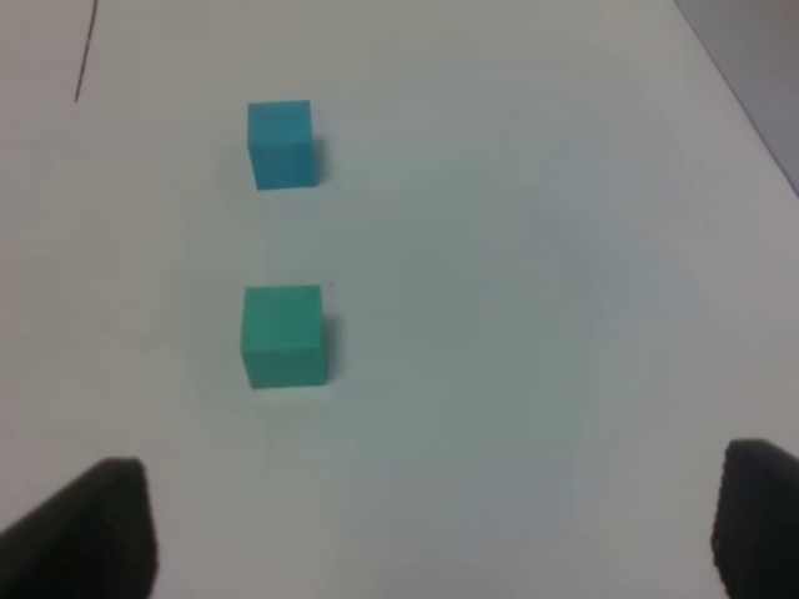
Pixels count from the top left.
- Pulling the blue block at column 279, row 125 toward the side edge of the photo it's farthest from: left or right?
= right
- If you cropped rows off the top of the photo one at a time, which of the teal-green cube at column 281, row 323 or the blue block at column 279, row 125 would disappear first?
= the blue block
